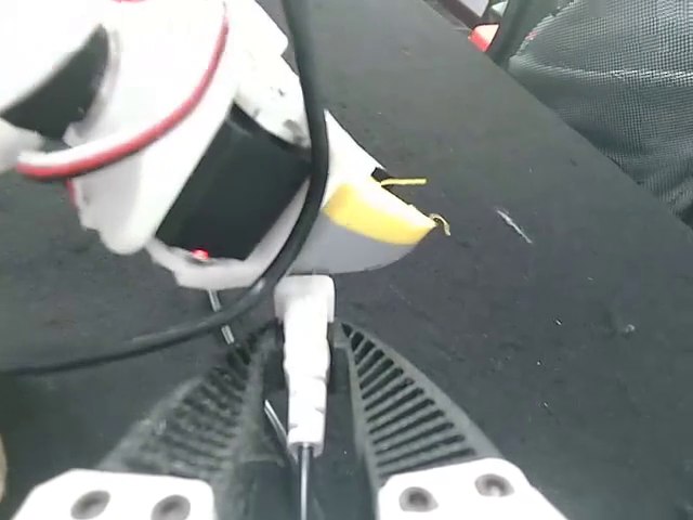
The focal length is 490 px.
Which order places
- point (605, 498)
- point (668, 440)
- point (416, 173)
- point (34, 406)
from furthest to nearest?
point (416, 173)
point (668, 440)
point (605, 498)
point (34, 406)

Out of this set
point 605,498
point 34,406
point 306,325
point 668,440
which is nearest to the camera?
point 306,325

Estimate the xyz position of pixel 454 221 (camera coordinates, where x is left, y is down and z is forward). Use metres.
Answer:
(-0.074, -0.020, 0.321)

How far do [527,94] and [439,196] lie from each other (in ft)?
0.655

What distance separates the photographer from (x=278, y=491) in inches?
7.34

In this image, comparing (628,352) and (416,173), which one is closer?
(628,352)

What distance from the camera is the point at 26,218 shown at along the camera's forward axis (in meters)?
0.244

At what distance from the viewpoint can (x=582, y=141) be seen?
433 mm

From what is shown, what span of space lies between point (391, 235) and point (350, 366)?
4.4 centimetres

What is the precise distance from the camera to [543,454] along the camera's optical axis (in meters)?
0.238

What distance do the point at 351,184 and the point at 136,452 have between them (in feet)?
0.244

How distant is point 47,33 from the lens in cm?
9.4

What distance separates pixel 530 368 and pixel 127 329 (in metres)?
0.205

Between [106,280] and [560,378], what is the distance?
0.239 m

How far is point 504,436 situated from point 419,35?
37.9 centimetres

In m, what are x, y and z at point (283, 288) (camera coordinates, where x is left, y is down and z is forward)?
(0.015, 0.010, 0.133)

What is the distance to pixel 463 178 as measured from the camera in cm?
35.3

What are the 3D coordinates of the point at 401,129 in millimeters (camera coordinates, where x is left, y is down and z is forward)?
(-46, -92, 368)

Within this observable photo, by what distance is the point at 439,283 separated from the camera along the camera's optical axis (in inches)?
11.25

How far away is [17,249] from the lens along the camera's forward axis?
9.16 inches

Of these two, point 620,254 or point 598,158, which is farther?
point 598,158

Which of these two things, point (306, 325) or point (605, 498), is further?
point (605, 498)

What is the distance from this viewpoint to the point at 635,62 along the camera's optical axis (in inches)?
22.14
